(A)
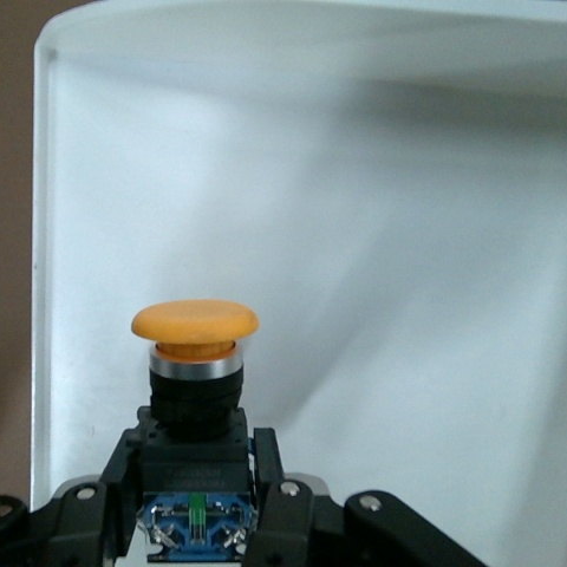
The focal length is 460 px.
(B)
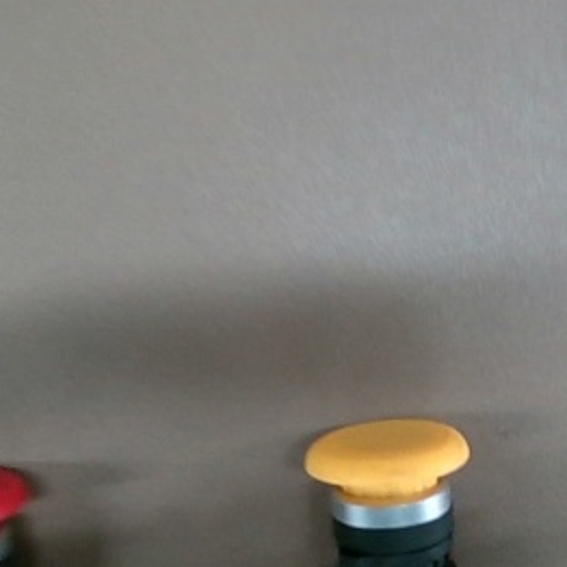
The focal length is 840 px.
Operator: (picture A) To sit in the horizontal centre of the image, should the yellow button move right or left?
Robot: right
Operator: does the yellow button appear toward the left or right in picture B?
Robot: right
